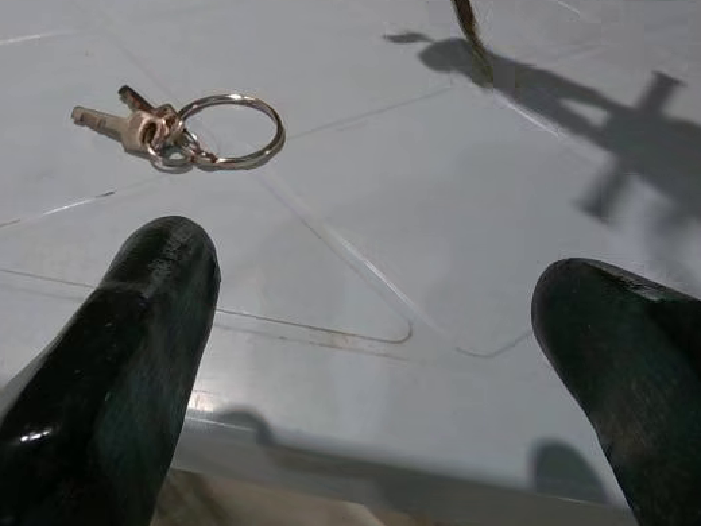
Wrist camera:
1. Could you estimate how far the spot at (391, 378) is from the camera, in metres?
0.153 m
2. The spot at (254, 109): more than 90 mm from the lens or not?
yes
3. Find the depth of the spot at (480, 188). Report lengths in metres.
0.203 m
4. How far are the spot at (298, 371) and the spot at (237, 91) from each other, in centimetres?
13.0 cm
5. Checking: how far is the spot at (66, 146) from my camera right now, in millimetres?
198 mm
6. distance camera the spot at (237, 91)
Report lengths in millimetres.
227 mm
